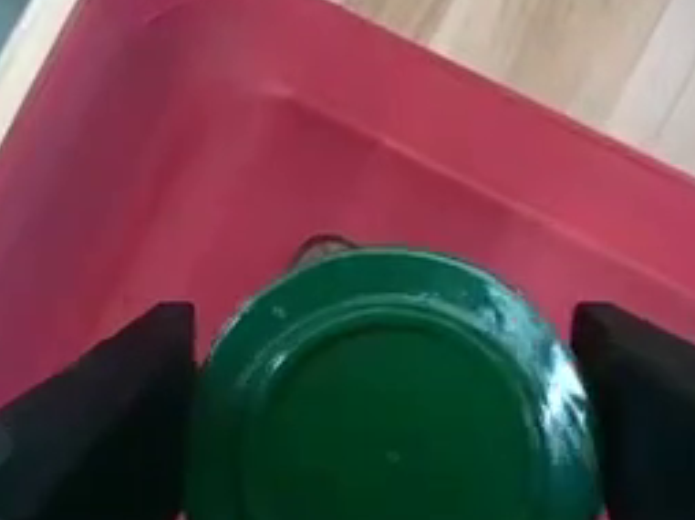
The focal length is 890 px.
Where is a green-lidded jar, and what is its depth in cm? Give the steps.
Pixel: (387, 450)
Opposite edges: (187, 455), (597, 455)
Size in the image = 597 - 187 = 410 px
Actual size ≈ 4.2 cm
Depth = focal length · actual size / size in the image = 890 · 4.2 / 410 = 9.1 cm
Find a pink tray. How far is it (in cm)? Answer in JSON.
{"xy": [326, 151], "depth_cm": 21.0}
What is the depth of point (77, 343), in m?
0.202
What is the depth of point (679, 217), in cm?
19.5
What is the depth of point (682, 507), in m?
0.080
